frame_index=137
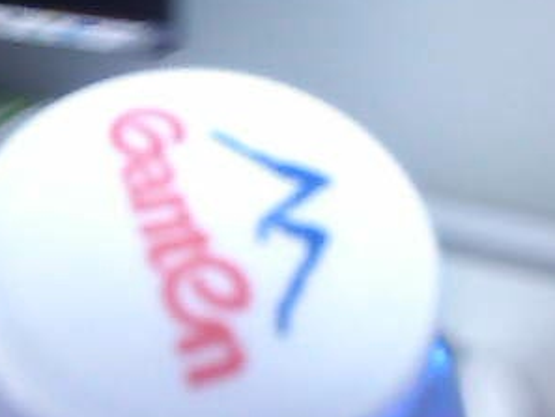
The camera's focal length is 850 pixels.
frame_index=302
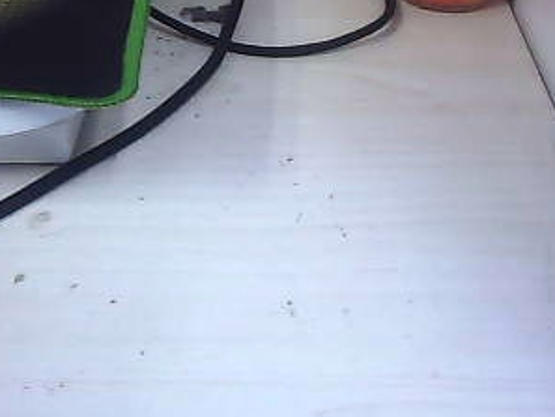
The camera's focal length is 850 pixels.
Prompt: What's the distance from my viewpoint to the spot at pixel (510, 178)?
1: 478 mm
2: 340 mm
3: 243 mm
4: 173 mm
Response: 2: 340 mm

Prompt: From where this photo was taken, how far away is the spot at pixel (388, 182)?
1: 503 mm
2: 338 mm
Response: 2: 338 mm

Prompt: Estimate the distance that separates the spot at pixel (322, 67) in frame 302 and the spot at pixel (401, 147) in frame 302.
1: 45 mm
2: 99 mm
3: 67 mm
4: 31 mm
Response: 3: 67 mm

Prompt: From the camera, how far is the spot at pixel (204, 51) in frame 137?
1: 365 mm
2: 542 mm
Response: 2: 542 mm

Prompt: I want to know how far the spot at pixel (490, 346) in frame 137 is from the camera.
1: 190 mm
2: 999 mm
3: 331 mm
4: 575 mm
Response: 4: 575 mm

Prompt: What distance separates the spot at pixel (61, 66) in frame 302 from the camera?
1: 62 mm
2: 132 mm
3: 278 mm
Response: 3: 278 mm

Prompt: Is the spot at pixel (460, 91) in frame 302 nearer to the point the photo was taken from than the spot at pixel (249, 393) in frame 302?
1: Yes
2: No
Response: 2: No

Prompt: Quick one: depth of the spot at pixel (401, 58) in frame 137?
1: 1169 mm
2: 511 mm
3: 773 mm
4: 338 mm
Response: 2: 511 mm

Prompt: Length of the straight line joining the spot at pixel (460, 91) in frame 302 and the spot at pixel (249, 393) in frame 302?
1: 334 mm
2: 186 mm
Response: 2: 186 mm

